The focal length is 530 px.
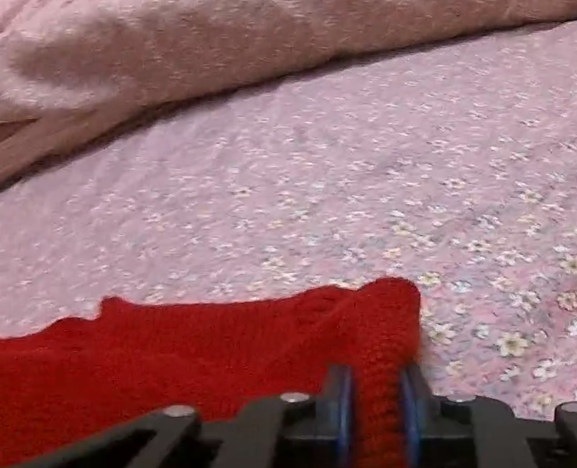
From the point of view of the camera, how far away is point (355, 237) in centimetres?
28.0

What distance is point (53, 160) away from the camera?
59.0cm

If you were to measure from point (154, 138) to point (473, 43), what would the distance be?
1.164ft

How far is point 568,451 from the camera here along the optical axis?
0.073 m

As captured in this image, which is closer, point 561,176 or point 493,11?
point 561,176

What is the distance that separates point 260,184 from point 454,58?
26.5cm

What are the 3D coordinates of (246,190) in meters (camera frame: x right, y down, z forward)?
(-0.030, -0.030, 0.373)

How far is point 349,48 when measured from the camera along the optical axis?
21.96 inches

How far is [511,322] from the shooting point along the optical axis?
0.191 m

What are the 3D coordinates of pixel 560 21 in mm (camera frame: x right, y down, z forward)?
(322, -264, 550)

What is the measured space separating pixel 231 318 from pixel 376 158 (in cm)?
18.3

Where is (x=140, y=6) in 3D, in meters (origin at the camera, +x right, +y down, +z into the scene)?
(-0.168, -0.245, 0.527)

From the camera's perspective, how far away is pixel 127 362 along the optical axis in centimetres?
18.1

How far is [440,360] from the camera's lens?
0.619ft

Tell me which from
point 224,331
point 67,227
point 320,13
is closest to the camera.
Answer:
point 224,331

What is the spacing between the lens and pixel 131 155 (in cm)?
51.3

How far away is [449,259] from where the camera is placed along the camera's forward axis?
23.8 cm

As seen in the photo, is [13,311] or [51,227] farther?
[51,227]

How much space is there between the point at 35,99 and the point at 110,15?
0.410ft

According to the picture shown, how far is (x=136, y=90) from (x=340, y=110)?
0.816ft

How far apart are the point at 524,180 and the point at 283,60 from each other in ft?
1.160

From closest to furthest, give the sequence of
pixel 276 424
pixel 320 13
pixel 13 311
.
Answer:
pixel 276 424, pixel 13 311, pixel 320 13

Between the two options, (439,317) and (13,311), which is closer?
(439,317)
